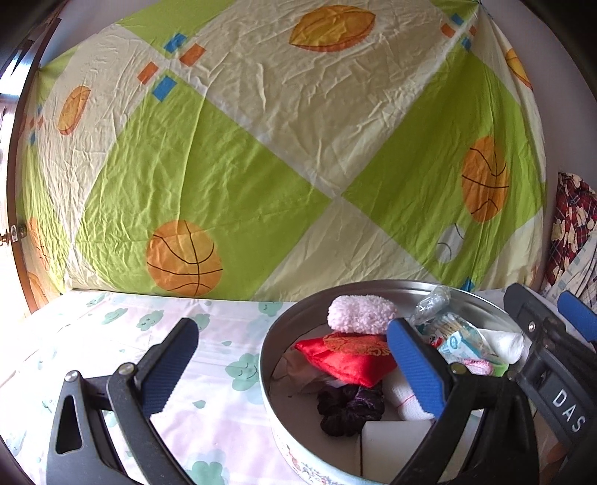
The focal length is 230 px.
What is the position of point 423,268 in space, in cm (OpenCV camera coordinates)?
(22.8, 2.4, 34.8)

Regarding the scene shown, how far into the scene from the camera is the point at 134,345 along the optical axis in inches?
10.06

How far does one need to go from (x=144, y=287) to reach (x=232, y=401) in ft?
1.023

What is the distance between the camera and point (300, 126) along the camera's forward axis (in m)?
0.274

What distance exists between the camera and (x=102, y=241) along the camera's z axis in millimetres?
337

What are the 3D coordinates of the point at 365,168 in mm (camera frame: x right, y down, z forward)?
(104, -123, 294)

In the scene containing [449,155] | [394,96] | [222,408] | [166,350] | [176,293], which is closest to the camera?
[166,350]

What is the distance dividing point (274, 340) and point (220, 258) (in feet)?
0.625

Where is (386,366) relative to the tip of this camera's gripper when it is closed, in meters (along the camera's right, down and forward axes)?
(0.070, 0.046, 0.012)

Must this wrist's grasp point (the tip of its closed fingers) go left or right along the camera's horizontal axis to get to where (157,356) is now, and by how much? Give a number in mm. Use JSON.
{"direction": "left", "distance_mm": 52}

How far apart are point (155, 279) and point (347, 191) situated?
1.187 feet

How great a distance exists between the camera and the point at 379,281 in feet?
0.938

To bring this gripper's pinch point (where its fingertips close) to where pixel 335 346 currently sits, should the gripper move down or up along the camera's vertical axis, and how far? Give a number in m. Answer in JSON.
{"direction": "down", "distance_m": 0.039}

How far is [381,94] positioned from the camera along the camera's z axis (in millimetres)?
253

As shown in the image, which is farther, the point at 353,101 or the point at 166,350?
the point at 353,101

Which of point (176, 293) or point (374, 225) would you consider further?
point (176, 293)

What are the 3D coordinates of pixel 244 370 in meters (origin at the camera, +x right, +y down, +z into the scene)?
(-0.054, 0.131, 0.231)

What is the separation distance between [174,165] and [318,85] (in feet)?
0.786

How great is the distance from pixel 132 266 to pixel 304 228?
0.325 m

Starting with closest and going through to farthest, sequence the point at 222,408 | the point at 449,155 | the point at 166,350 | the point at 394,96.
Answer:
1. the point at 166,350
2. the point at 222,408
3. the point at 394,96
4. the point at 449,155

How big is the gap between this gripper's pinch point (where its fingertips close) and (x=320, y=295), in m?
0.139

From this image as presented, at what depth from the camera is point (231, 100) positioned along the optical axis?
261 mm

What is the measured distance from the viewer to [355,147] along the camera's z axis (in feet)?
0.923

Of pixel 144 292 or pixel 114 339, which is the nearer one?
pixel 114 339

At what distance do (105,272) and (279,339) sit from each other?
1.367ft

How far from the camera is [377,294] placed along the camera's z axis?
289 millimetres

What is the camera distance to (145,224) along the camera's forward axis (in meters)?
0.320
